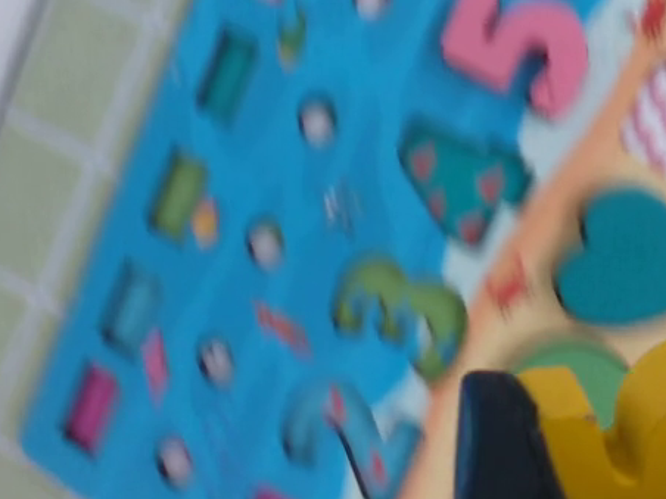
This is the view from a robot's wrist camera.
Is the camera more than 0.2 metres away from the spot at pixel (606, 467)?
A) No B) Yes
A
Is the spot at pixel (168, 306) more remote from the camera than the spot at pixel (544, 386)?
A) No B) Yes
B
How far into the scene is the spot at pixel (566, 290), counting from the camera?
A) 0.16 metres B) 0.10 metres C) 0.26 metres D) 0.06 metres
C
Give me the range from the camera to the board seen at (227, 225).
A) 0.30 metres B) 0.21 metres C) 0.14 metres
A
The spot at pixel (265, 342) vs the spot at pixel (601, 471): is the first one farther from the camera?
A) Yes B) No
A
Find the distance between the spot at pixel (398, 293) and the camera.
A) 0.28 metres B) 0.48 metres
A
